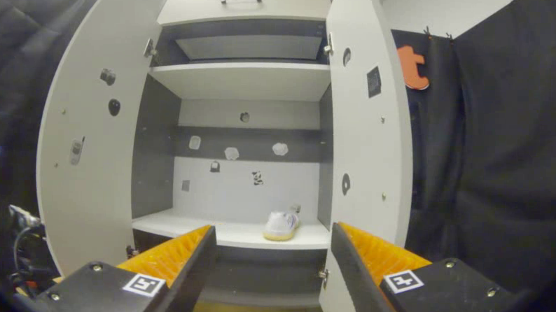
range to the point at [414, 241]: 0.938 m
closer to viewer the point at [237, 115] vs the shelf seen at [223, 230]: the shelf seen at [223, 230]
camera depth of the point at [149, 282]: 0.068 m
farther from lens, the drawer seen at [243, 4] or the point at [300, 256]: the point at [300, 256]
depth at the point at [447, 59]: 0.889 m
